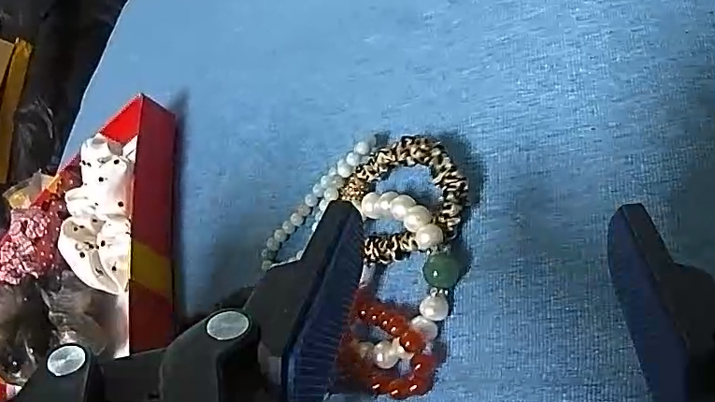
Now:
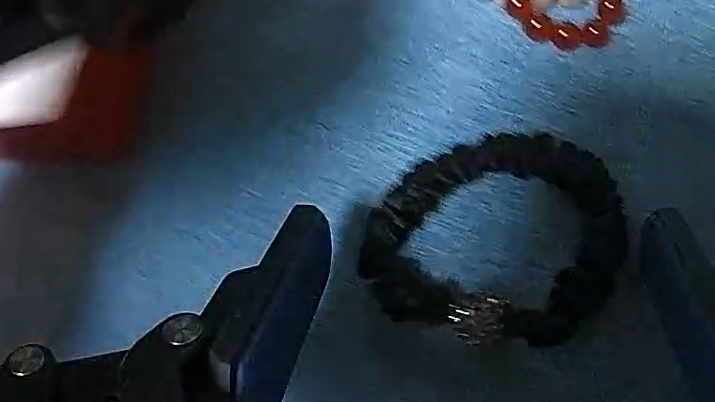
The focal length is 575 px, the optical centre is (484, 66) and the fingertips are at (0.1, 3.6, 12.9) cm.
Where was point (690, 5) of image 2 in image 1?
[504, 306]
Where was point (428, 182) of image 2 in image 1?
out of view
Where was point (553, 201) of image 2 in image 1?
out of view
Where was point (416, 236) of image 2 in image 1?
out of view
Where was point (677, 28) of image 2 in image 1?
[498, 334]
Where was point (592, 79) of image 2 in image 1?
out of view
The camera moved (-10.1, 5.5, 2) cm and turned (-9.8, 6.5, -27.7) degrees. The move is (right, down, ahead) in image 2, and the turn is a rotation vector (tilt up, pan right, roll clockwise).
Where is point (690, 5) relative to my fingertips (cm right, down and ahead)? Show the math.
Match in image 1: (504, 306)
Lens distortion: significant, but it mostly cancels in the depth
Corrected for the turn = (504, 306) rotated by (9.8, -6.5, 27.7) degrees = (355, 171)
Parallax in x = 355 - 690 = -335 px
Pixels from centre = 355 - 484 = -129 px
Depth = (focal length * move right - pixels from centre * move ahead) / parallax = (575 * (-10.1) - (-129) * 2) / (-335) = (-5807.5 - (-258)) / (-335) = -5549.5 / (-335) = 16.6 cm
Right of the camera ~ 6.3 cm
Down from the camera ~ -1.9 cm
From the fingertips = (right, down, depth) - fingertips = (6.3, -1.9, 16.6) - (0.1, 3.6, 12.9) = (6.2, -5.5, 3.7) cm
Between the fingers? no
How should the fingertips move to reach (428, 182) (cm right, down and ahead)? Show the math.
Match in image 1: out of view, so can't triangulate
Estimated depth ~ 13.7 cm
Right of the camera = (x - centre x) * depth / focal length = (428 - 484) * 13.7 / 575 = -1.3 cm
Down from the camera = (y - centre y) * depth / focal length = (182 - 66) * 13.7 / 575 = 2.8 cm
From the fingertips = (right, down, depth) - fingertips = (-1.3, 2.8, 13.7) - (0.1, 3.6, 12.9) = (-1.4, -0.8, 0.8) cm
Between the fingers? maybe
